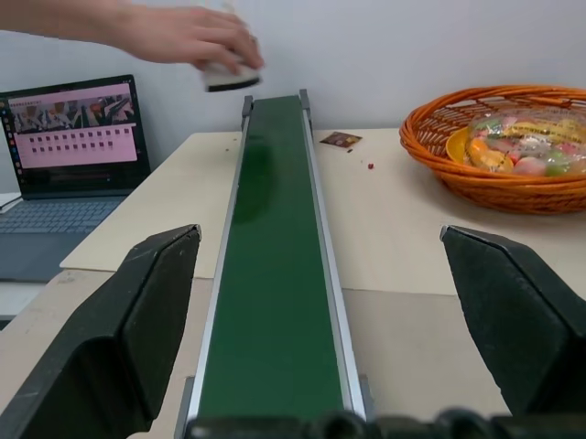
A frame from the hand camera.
Tell me the distance from the viewpoint to the laptop @ (x=73, y=137).
A) 71.9 cm B) 42.9 cm C) 15.3 cm D) 25.6 cm
A
Which is closer to where the photo was taken from, the surface at (x=45, y=88) or the surface at (x=115, y=14)?
A) the surface at (x=45, y=88) B) the surface at (x=115, y=14)
B
Work out how far the surface at (x=454, y=271) is from the camera's viewpoint.
A) 9.9 cm B) 14.0 cm C) 7.1 cm D) 5.0 cm
A
The surface at (x=305, y=189): more than 73 cm from the lens or not?
A) No B) Yes
A
I want to know how far the surface at (x=237, y=246) is from the camera.
A) 55.4 cm B) 30.0 cm
B
Tell me the distance from the viewpoint to the surface at (x=326, y=373).
A) 13.7 cm B) 19.7 cm
B
